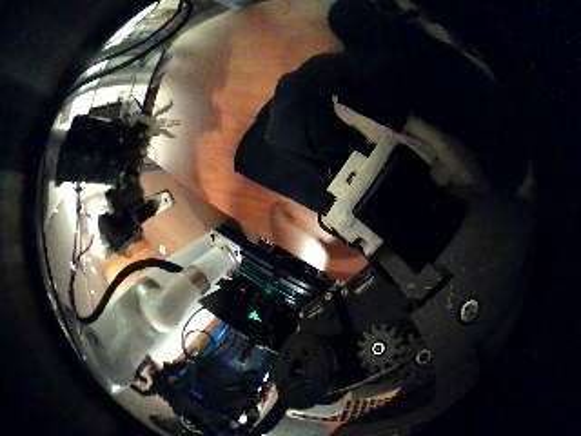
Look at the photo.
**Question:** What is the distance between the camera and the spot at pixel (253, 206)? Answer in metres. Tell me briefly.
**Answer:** The camera is separated from the spot at pixel (253, 206) by 0.274 m.

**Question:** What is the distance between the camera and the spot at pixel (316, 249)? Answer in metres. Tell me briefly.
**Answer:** The camera is separated from the spot at pixel (316, 249) by 0.255 m.

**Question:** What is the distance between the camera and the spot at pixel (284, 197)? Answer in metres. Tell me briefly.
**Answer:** The camera is separated from the spot at pixel (284, 197) by 0.242 m.

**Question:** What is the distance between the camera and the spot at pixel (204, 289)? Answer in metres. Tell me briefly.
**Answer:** The camera is separated from the spot at pixel (204, 289) by 0.320 m.

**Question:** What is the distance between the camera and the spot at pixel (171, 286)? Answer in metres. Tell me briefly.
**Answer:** The camera is separated from the spot at pixel (171, 286) by 0.259 m.

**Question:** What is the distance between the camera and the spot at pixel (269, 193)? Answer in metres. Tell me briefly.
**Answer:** The camera is separated from the spot at pixel (269, 193) by 0.250 m.

